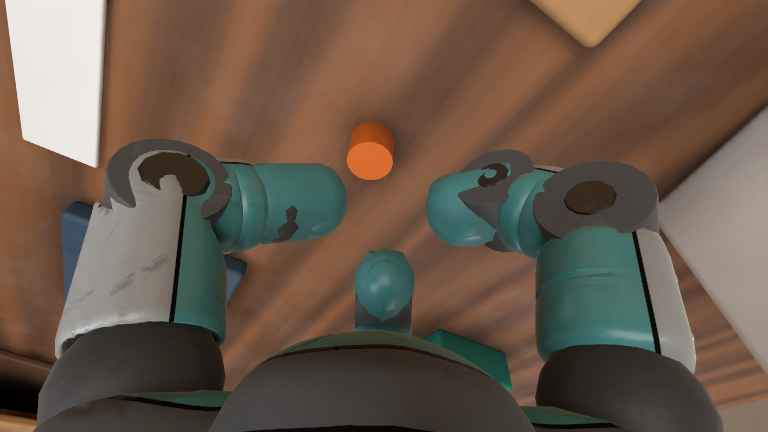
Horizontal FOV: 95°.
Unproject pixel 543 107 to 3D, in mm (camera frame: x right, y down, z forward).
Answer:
(74, -51, 166)

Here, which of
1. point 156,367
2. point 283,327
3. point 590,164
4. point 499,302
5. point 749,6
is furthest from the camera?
point 283,327

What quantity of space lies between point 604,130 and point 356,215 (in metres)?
0.14

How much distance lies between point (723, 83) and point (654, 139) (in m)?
0.03

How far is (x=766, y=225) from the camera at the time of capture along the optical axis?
0.15m

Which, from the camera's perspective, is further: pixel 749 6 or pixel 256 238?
pixel 749 6

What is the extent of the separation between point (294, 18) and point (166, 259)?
0.12m

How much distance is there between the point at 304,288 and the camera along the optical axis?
0.28 meters

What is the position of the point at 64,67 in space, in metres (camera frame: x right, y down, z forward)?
(-0.143, -0.066, 0.159)

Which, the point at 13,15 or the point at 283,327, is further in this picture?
the point at 283,327

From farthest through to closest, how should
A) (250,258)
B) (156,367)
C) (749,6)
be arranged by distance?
(250,258) → (749,6) → (156,367)

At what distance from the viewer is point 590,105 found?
16.4 cm

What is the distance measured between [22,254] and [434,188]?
32.3cm

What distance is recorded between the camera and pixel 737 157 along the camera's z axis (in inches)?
6.48

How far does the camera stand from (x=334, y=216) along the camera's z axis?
0.331ft

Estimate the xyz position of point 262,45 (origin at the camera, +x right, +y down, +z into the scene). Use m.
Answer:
(-0.052, -0.073, 0.152)

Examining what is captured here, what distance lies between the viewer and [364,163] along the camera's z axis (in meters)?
0.17

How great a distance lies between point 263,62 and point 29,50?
0.10 metres

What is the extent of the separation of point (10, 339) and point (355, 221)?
1.330 feet

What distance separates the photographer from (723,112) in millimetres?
164

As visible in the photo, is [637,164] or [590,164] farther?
[637,164]

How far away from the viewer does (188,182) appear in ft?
0.24

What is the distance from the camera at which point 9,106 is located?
0.18m
